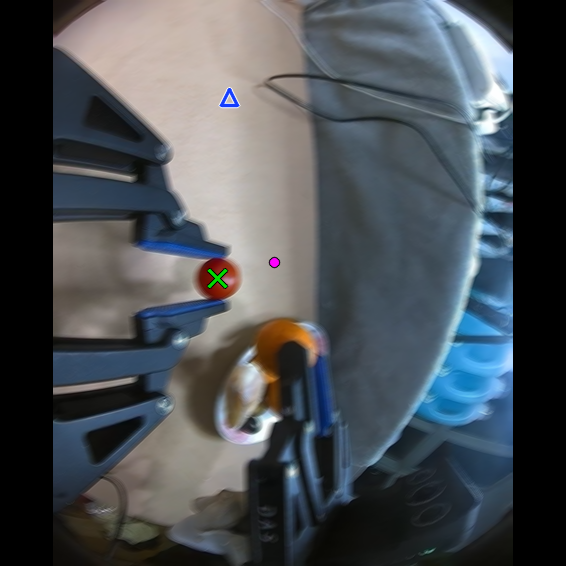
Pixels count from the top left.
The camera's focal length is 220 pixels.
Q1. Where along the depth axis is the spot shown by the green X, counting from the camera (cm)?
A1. 11.3 centimetres.

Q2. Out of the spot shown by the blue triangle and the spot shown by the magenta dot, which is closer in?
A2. The spot shown by the blue triangle.

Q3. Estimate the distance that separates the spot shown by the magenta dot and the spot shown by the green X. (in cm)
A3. 11.9 centimetres.

